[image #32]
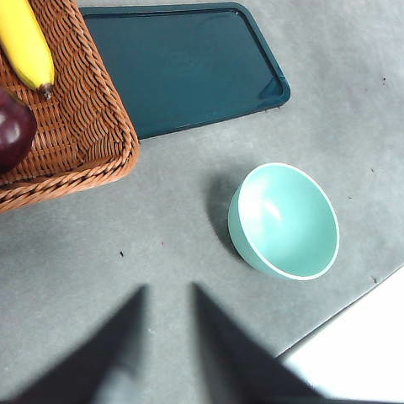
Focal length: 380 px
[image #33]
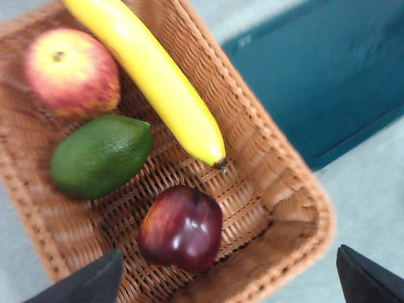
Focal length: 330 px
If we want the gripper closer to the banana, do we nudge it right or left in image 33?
Left.
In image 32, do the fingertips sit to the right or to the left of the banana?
Right.
